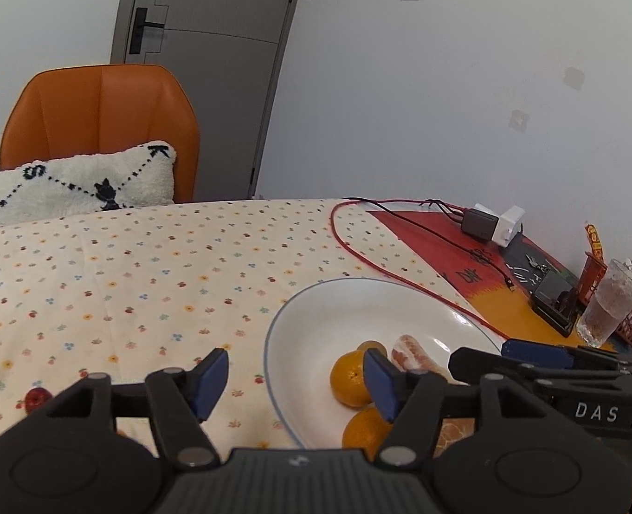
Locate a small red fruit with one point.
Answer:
(35, 399)

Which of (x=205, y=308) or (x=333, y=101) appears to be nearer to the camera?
(x=205, y=308)

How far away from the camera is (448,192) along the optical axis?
97.3 cm

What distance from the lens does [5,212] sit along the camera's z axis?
44.4 centimetres

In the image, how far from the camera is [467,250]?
53.7cm

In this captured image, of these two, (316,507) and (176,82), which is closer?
(316,507)

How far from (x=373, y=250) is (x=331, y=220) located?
7.9 centimetres

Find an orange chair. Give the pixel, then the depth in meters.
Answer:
(101, 111), 0.652 meters

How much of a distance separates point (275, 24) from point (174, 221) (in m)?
1.657

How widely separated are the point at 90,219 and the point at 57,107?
0.474 metres

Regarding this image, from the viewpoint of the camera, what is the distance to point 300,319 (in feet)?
0.853

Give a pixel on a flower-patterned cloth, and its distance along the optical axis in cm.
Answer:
(116, 289), 27.3 cm

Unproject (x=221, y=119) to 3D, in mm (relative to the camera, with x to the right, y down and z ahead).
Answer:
(-504, -749, 1717)

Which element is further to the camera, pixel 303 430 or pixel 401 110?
pixel 401 110

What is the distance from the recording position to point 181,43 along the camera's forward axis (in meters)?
1.356

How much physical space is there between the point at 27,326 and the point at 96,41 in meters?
1.604

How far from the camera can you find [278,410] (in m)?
0.177

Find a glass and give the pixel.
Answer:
[610, 304]

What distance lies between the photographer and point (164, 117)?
710 millimetres

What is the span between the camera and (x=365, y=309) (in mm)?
304

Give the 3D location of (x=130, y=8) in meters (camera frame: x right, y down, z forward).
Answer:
(-0.828, -1.167, 1.105)
